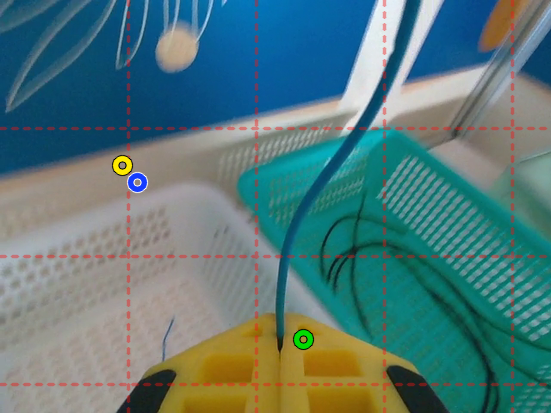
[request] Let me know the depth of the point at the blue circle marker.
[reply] 34.6 cm
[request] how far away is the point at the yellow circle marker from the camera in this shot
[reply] 32.4 cm
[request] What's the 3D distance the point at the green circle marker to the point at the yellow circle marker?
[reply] 30.0 cm
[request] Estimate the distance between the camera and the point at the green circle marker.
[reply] 7.6 cm
